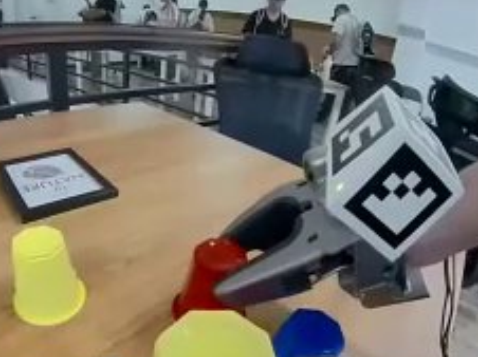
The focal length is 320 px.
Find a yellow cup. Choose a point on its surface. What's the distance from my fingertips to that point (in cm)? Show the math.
Where the fingertips would meet: at (228, 356), depth: about 11.0 cm
Yellow cup: at (47, 290), depth: about 27.0 cm
Ahead = object depth - fingertip depth = 27.0 - 11.0 = 16.0 cm
Right of the fingertips: about -15.3 cm
Down from the fingertips: about 2.1 cm
Distance = sqrt(ahead^2 + right^2 + down^2) = sqrt(16.0^2 + (-15.3)^2 + 2.1^2) = 22.2 cm
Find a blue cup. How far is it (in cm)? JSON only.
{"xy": [311, 334], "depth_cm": 22.2}
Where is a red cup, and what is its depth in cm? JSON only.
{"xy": [216, 260], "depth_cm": 26.9}
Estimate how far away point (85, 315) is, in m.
0.297
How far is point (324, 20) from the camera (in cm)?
394.3
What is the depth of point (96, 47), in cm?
93.3
